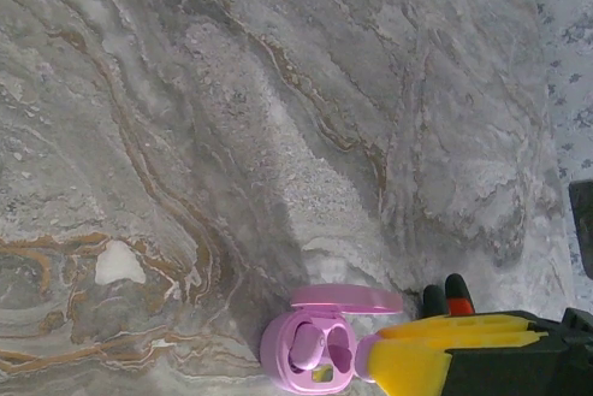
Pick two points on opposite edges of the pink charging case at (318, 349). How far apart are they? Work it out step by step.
True size: about 5.6 cm
Edge pixels: (297, 393), (350, 285)
Size in the image = sqrt((350 - 297)^2 + (393 - 285)^2) = 120 px
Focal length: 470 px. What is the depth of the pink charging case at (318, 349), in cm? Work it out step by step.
Depth = focal length * true size / size in the image = 470 * 5.6 / 120 = 21.9 cm
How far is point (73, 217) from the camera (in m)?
0.178
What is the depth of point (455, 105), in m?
0.401
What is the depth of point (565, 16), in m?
0.625
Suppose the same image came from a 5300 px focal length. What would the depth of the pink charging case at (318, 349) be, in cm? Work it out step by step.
Depth = focal length * true size / size in the image = 5300 * 5.6 / 120 = 247.3 cm
